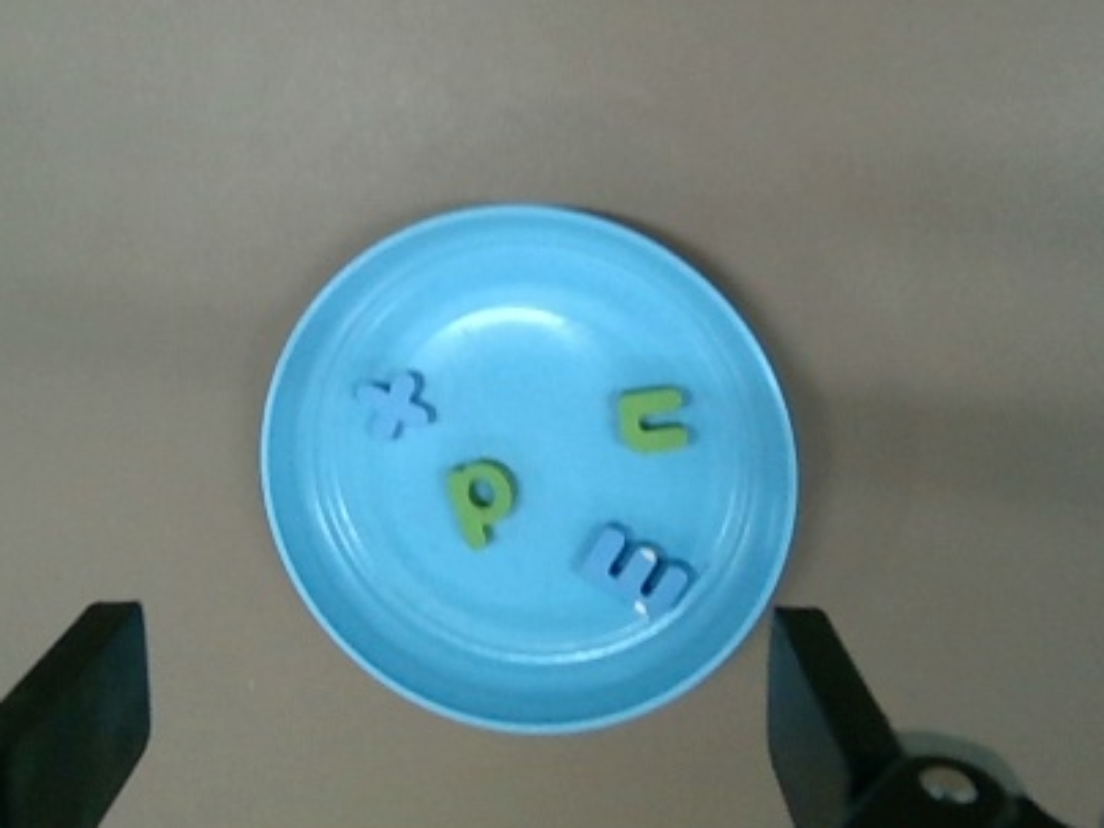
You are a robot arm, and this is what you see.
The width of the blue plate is 19.9 cm.
